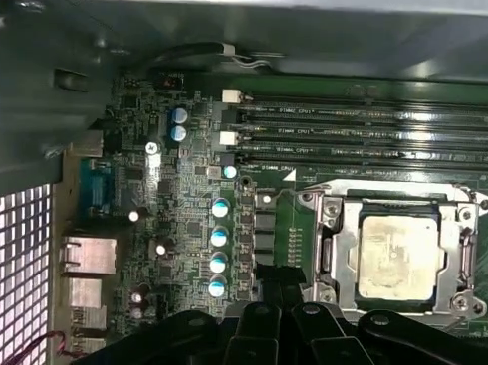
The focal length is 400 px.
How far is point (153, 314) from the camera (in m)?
0.204
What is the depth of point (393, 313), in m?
0.108
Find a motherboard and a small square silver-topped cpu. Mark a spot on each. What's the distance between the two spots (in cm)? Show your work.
Motherboard: pixel (418, 198), depth ≈ 20.6 cm
Small square silver-topped cpu: pixel (398, 255), depth ≈ 20.2 cm
Offset across the image ≈ 3.1 cm
Depth offset = 20.6 - 20.2 = 0.4 cm
Distance = √(offset across the image² + depth offset²) = √(3.1² + 0.4²) = 3.1 cm
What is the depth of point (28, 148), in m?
0.126
